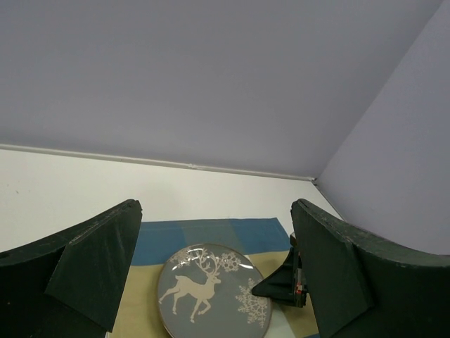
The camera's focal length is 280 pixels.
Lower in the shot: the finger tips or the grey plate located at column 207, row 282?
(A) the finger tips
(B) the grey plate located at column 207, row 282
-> (B) the grey plate located at column 207, row 282
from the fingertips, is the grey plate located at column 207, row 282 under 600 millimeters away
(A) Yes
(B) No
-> (A) Yes
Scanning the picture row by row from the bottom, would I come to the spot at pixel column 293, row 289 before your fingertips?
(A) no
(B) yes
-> (B) yes
